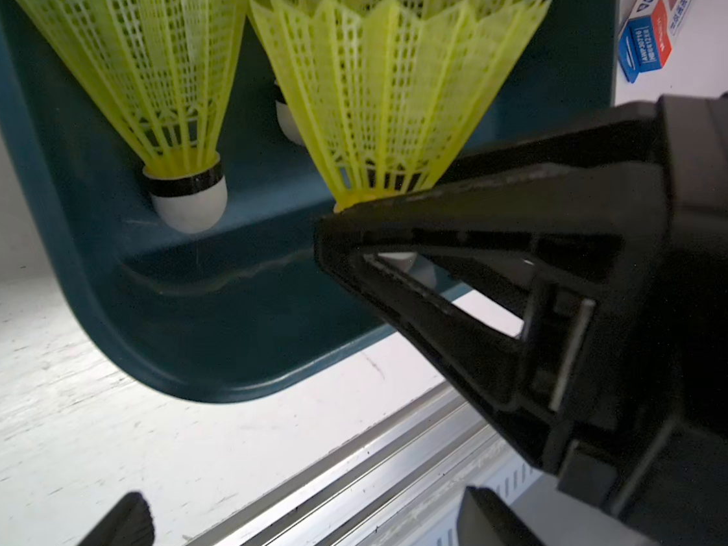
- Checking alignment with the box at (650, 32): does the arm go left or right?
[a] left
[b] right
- b
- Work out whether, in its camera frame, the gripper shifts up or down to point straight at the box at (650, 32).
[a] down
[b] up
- b
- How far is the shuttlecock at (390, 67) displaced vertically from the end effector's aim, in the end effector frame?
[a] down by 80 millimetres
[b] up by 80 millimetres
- b
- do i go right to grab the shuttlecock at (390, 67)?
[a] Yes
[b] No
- a
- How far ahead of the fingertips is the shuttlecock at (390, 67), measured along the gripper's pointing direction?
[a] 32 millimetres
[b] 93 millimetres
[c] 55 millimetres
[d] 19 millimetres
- c
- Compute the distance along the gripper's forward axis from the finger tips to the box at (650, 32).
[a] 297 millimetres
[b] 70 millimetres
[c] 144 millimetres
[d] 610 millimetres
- a
